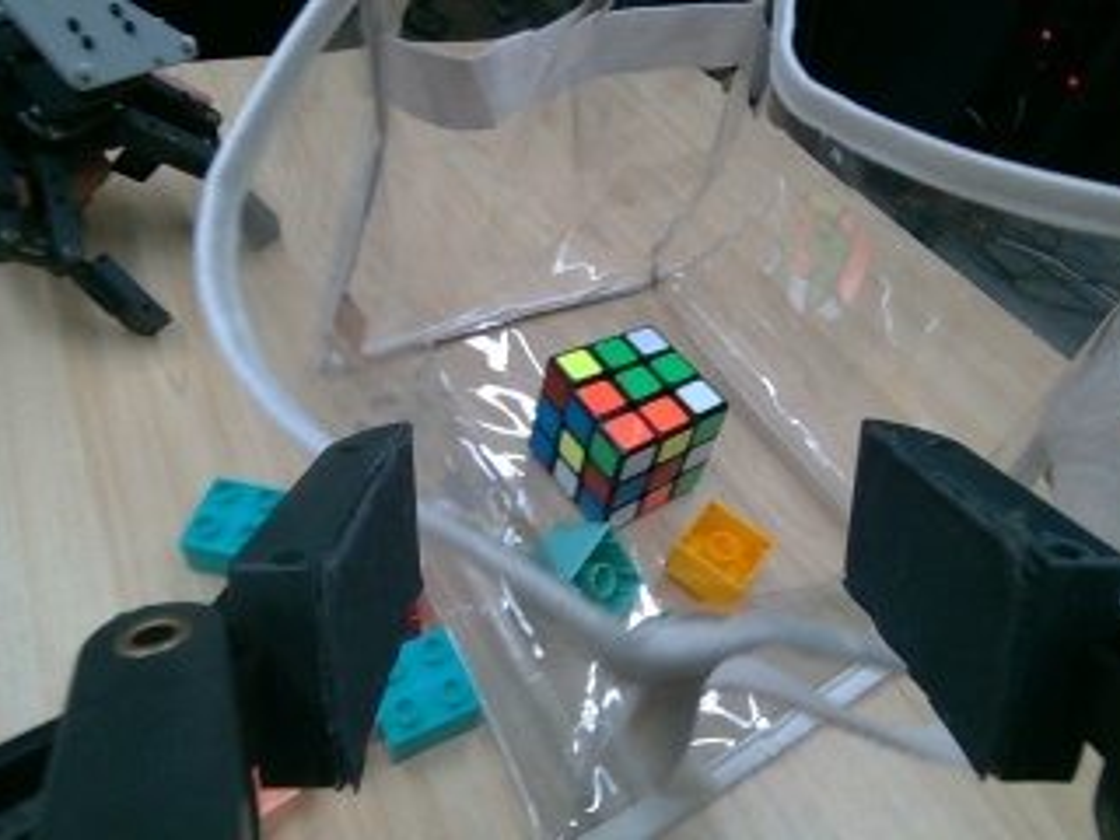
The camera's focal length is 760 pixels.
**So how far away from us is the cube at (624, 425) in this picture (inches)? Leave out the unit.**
11.5

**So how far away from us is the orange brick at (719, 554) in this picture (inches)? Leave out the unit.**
12.0

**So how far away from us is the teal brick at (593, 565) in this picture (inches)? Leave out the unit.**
11.4

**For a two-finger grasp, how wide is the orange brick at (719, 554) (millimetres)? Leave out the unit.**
32

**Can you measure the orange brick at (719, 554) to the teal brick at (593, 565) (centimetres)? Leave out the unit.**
5.4

